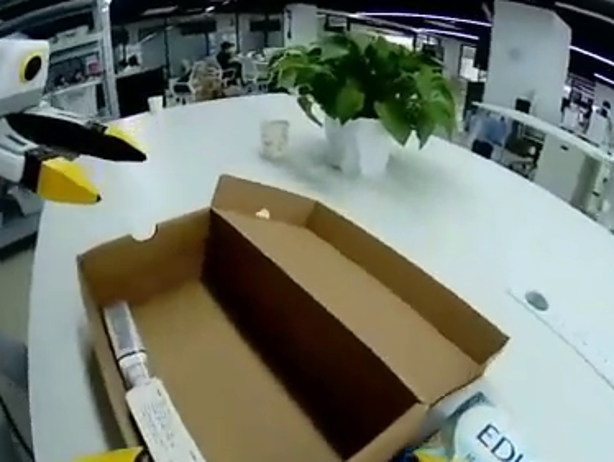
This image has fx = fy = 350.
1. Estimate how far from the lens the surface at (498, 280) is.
43.9 centimeters
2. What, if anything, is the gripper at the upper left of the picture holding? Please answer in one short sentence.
The gripper at the upper left is not holding anything.
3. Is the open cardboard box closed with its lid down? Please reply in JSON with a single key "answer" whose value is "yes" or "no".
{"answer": "no"}
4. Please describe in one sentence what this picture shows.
An open cardboard box with a white item inside stands on a white table in an office-like room, with a leafy green potted plant behind it and yellow-tipped robotic grippers at the edges of the view.
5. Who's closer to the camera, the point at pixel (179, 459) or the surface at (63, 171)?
The point at pixel (179, 459)
